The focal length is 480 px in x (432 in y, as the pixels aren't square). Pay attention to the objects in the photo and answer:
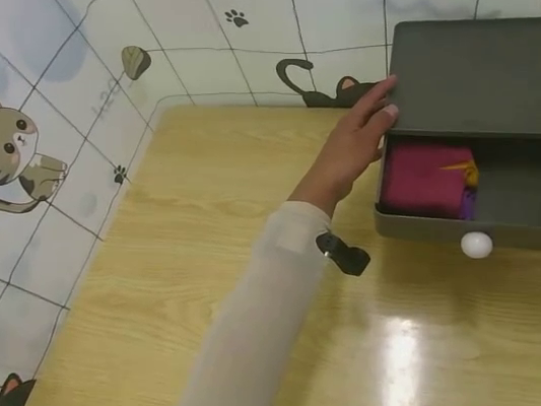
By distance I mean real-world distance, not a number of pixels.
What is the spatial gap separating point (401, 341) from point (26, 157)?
1.700 ft

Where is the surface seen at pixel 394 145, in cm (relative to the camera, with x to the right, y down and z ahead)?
(14.0, -7.2, 53.5)

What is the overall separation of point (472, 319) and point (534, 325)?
0.227 feet

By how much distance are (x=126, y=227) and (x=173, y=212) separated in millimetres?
76

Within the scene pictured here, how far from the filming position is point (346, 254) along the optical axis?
1.620 feet

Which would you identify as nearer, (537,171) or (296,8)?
(537,171)

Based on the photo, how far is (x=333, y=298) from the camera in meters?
0.642

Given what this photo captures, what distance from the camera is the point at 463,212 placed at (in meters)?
0.491

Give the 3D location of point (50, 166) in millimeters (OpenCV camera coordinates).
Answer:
(-284, -52, 634)

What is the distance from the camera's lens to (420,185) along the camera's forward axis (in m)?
0.487

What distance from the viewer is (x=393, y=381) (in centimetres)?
57.0

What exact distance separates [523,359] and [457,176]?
0.253 m

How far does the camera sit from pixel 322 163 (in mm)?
502

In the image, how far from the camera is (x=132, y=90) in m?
0.777

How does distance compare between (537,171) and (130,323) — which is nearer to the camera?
(537,171)

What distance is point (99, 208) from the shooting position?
29.31 inches

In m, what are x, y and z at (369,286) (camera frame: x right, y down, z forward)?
(0.131, 0.121, 0.637)

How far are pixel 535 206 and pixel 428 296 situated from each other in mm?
191

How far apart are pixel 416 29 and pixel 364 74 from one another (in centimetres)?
16.3

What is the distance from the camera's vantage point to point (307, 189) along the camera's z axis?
49.6 cm
